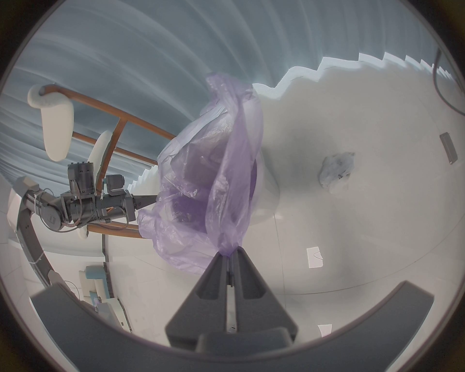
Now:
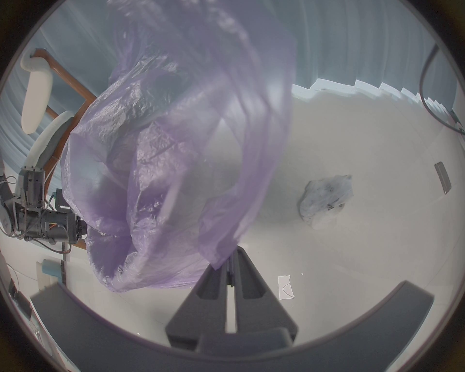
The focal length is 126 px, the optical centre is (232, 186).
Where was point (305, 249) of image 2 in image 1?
[326, 209]
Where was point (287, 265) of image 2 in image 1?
[314, 221]
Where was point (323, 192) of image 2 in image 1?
[335, 165]
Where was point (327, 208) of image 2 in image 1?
[338, 177]
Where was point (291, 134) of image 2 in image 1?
[307, 118]
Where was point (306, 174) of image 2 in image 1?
[322, 152]
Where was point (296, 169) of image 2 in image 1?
[314, 148]
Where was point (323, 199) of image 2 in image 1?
[335, 171]
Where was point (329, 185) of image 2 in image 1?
[339, 160]
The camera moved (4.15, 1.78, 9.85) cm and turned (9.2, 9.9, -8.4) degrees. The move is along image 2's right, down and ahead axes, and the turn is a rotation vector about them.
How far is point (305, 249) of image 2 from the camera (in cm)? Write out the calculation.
In image 1: (326, 209)
Lens distortion: too large to triangulate
Estimated depth ≈ 21.4 cm
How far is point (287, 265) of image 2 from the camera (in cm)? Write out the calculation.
In image 1: (314, 221)
Lens distortion: too large to triangulate
Estimated depth ≈ 21.3 cm
